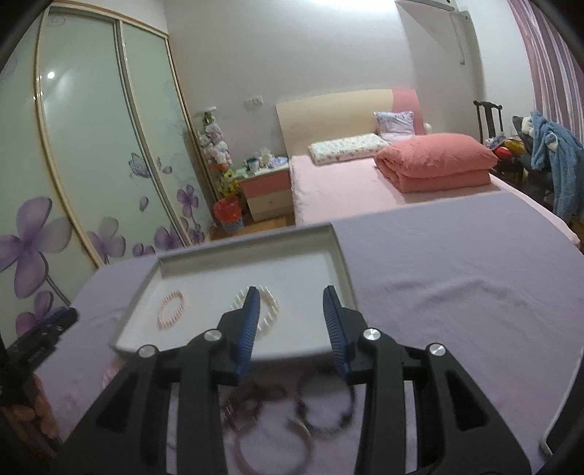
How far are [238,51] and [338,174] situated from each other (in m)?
1.56

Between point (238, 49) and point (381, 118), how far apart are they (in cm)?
150.6

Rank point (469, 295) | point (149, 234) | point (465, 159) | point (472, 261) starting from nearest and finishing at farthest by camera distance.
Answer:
point (469, 295) < point (472, 261) < point (465, 159) < point (149, 234)

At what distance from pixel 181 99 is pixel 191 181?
34.05 inches

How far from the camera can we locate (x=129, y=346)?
0.23 m

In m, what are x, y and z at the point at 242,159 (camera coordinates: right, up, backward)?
(-0.481, 0.783, -2.090)

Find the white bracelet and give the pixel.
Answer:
(268, 314)

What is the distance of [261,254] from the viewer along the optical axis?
347 mm

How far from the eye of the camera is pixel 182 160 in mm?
1704

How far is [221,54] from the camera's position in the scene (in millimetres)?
1521

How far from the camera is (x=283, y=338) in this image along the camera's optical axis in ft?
0.72

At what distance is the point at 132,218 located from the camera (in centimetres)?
107.0

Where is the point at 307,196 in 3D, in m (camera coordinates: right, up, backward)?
(0.088, 0.240, -1.255)

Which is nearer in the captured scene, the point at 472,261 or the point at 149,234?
the point at 472,261

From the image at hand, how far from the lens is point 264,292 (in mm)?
283

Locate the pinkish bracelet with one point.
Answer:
[172,309]

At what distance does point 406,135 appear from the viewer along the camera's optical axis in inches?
67.04

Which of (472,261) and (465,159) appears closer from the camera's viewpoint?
(472,261)

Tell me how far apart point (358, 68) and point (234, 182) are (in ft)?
5.42
